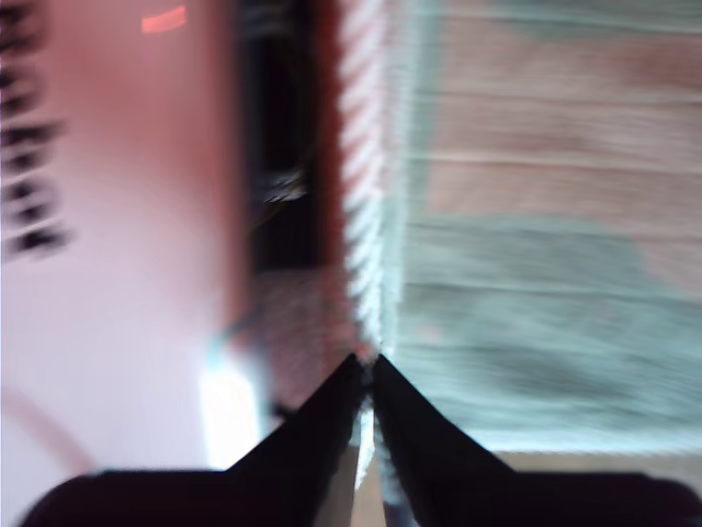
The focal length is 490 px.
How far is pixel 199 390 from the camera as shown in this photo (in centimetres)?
19.1

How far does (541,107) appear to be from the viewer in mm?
156

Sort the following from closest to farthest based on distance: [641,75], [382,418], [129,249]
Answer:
[382,418] < [641,75] < [129,249]

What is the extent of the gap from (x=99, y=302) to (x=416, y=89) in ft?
0.444

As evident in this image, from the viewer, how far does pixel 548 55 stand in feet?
0.497

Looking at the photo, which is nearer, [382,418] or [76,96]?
[382,418]

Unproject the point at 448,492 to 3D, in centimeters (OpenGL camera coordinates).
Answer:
(1.1, -2.7, -6.1)

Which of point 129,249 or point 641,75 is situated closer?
point 641,75

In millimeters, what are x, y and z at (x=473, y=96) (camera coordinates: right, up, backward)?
(36, 54, -157)

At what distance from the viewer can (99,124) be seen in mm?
166

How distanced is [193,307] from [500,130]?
0.123 meters

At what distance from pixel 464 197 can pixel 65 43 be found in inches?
5.47

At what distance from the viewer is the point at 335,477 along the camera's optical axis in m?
0.087

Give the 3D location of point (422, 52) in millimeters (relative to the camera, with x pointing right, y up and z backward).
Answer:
(20, 66, -154)

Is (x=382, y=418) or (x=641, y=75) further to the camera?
(x=641, y=75)

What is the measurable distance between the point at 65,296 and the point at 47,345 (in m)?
0.022

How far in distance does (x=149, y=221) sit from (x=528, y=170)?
0.130 m

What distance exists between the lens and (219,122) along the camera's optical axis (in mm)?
163

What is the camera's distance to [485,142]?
0.161 meters

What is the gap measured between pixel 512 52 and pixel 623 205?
62mm

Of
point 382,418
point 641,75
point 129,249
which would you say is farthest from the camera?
point 129,249

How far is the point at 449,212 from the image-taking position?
0.556ft

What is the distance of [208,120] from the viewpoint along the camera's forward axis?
16.3 centimetres
